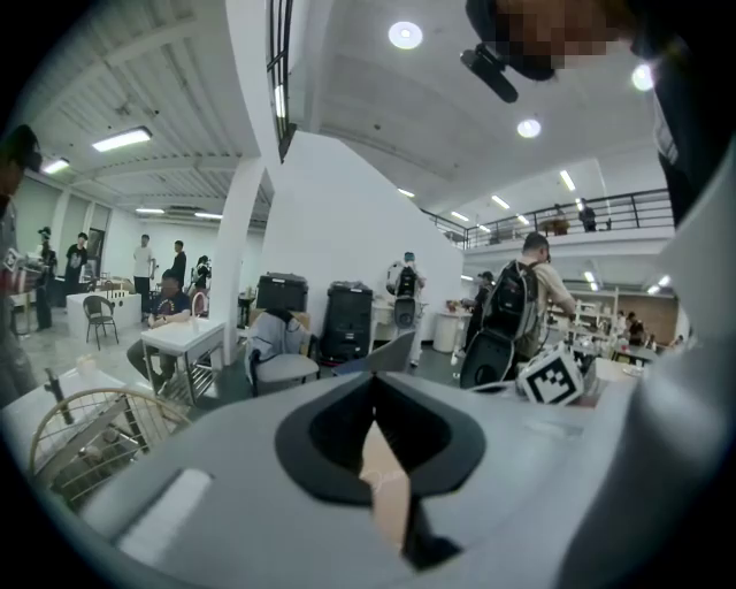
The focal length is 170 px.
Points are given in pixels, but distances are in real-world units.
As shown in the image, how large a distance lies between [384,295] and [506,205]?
7.052m

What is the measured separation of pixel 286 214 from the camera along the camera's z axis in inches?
93.73

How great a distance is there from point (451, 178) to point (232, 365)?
26.072 ft

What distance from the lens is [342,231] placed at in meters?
2.677

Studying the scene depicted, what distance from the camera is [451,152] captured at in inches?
173.24

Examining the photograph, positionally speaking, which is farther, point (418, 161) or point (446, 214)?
point (446, 214)

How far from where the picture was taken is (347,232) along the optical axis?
2715 millimetres

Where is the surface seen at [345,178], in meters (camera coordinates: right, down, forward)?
(-0.404, -1.813, 2.661)

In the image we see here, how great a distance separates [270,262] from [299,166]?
165.7cm

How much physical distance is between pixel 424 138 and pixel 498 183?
10.320 ft

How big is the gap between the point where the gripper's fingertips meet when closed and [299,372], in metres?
1.168

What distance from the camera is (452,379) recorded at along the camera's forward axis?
198.1cm

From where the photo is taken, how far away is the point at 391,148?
16.084ft

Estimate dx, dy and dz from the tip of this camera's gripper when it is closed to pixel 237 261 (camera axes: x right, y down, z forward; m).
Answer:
(-1.376, -0.298, 1.425)

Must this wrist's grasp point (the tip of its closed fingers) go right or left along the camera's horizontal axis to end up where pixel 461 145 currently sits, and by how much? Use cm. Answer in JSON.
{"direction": "right", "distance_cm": 278.2}

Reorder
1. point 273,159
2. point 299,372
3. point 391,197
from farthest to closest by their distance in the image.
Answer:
point 391,197
point 273,159
point 299,372

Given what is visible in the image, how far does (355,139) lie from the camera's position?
470.6 cm

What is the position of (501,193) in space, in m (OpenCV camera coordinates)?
(5.128, -3.539, 5.253)

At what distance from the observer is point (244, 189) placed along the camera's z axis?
4.749ft

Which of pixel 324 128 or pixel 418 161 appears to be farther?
pixel 418 161

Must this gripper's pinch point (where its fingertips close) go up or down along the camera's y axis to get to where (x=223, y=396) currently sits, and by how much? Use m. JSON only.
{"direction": "down", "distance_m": 0.887}

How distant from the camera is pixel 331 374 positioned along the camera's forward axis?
5.902 ft

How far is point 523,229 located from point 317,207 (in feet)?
18.728

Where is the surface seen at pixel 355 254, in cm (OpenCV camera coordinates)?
(-21.8, -49.7, 277.5)

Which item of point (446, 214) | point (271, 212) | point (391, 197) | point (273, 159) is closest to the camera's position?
point (273, 159)

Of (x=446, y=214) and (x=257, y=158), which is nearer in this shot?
(x=257, y=158)

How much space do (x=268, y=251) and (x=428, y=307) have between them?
9.872 ft
